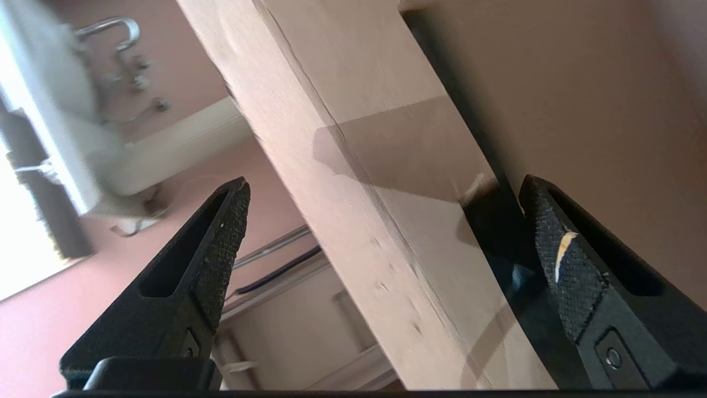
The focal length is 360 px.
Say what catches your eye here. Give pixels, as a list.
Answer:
- dark strip [496,220]

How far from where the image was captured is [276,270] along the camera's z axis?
1.481 metres

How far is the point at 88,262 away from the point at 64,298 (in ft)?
0.536

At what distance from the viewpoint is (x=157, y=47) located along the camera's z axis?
157.8 centimetres

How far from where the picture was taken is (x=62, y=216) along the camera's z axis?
1444mm

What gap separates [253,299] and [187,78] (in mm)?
1018

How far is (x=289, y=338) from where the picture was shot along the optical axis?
145.5 cm

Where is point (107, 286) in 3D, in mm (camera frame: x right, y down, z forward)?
(-1021, 356, 1448)

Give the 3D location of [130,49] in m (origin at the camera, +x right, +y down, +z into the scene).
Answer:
(-1.001, -0.670, 1.562)

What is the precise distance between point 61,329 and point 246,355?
75.1 centimetres

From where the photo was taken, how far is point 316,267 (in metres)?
1.487

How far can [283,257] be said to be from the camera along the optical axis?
148.9 centimetres

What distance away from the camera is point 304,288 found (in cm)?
148.2

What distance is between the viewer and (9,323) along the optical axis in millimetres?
1393

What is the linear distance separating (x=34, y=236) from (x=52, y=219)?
0.322 feet
